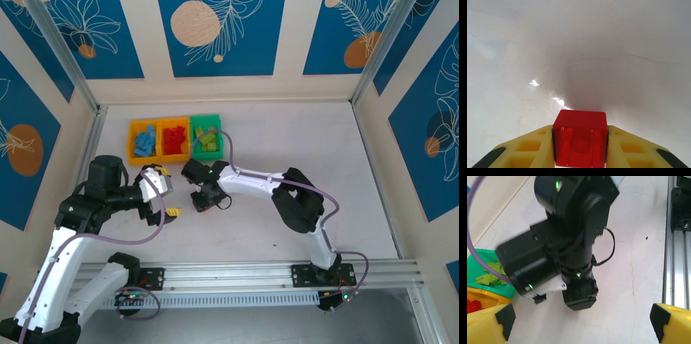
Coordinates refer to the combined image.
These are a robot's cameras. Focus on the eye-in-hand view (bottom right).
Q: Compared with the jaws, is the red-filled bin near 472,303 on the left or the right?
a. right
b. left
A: b
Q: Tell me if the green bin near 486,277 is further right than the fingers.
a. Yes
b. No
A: b
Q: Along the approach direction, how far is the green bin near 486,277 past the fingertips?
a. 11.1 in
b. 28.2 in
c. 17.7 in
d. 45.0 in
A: a
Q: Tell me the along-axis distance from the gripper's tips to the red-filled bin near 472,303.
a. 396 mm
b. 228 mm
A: b
